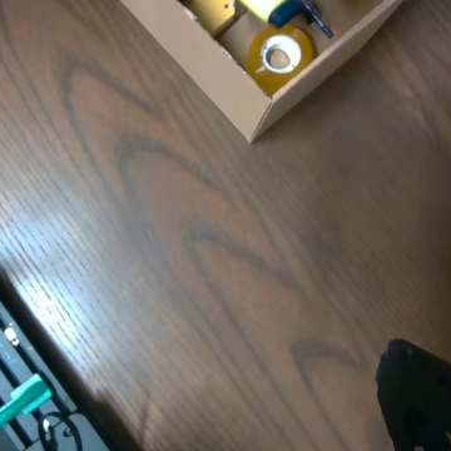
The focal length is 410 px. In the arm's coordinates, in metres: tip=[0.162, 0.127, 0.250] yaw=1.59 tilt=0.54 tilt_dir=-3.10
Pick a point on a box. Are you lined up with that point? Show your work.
Box: pixel (252, 108)
Going straight down, the gripper lands at: (182, 296)
Offset right in the image ≈ 0.049 m
Offset up in the image ≈ 0.139 m
Image right, in the arm's axes = (cos(yaw), sin(yaw)) = (cos(1.59), sin(1.59)) = (-0.019, 1.000)
Image up, in the arm's axes = (-sin(yaw), cos(yaw)) = (-1.000, -0.019)
Move = offset right * image right + offset up * image up = 0.049 * (-0.019, 1.000) + 0.139 * (-1.000, -0.019) = (-0.140, 0.046) m
Target = tip + move = (0.162, 0.127) + (-0.140, 0.046) = (0.022, 0.173) m
Distance to move = sqrt((-0.140)^2 + 0.046^2) = 0.147 m
Lined up (within 0.02 m)? 0.147 >= 0.02, so no
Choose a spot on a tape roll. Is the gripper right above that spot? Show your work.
Tape roll: pixel (283, 50)
Going straight down, the gripper lands at: (182, 296)
Offset right in the image ≈ 0.087 m
Offset up in the image ≈ 0.215 m
Image right, in the arm's axes = (cos(yaw), sin(yaw)) = (cos(1.59), sin(1.59)) = (-0.019, 1.000)
Image up, in the arm's axes = (-sin(yaw), cos(yaw)) = (-1.000, -0.019)
Move = offset right * image right + offset up * image up = 0.087 * (-0.019, 1.000) + 0.215 * (-1.000, -0.019) = (-0.217, 0.083) m
Target = tip + move = (0.162, 0.127) + (-0.217, 0.083) = (-0.055, 0.210) m
Distance to move = sqrt((-0.217)^2 + 0.083^2) = 0.232 m
Lined up (within 0.02 m)? 0.232 >= 0.02, so no
